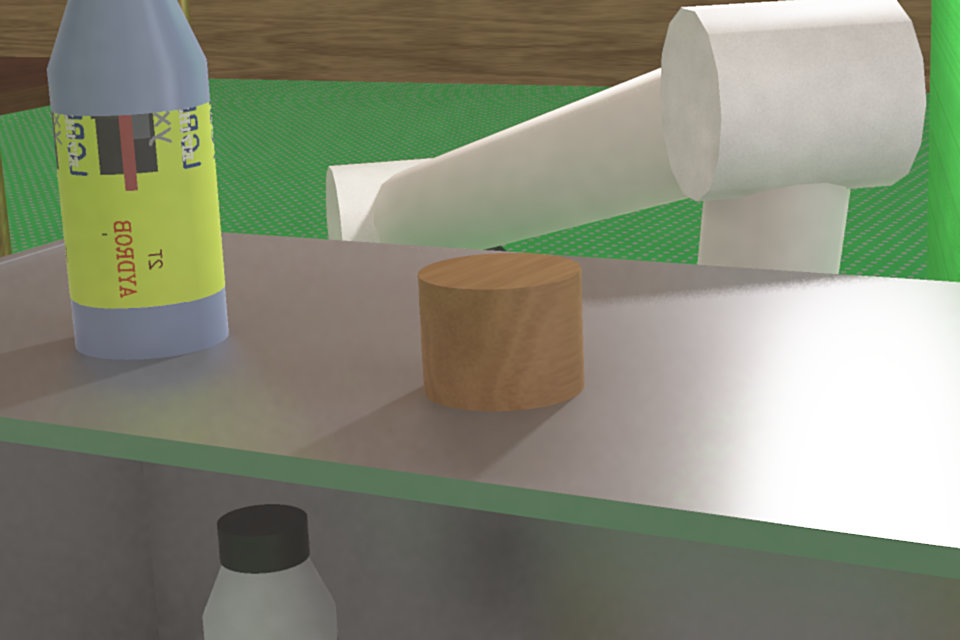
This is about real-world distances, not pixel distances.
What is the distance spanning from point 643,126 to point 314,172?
2415mm

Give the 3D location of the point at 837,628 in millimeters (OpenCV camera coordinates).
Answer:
(120, 104, 596)

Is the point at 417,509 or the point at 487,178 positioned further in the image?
the point at 487,178

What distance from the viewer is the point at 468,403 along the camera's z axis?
0.44m

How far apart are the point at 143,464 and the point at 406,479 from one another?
13.59 inches

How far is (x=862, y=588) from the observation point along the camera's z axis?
1.931 ft

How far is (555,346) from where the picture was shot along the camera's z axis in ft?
1.46

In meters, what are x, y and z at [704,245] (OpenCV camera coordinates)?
(0.085, -0.028, 0.675)

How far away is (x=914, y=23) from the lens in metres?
3.71

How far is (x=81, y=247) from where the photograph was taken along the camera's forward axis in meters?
0.50

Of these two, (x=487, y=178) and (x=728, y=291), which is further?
(x=487, y=178)

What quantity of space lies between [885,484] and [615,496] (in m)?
0.06

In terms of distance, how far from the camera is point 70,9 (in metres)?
0.49

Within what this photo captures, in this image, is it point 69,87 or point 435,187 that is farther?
point 435,187

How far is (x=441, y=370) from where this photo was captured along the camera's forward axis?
0.45 metres

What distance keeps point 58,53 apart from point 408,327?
0.13 metres

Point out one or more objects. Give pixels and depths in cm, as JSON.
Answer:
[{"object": "cylinder", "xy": [501, 331], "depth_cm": 43.8}]

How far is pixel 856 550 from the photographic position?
0.35 meters
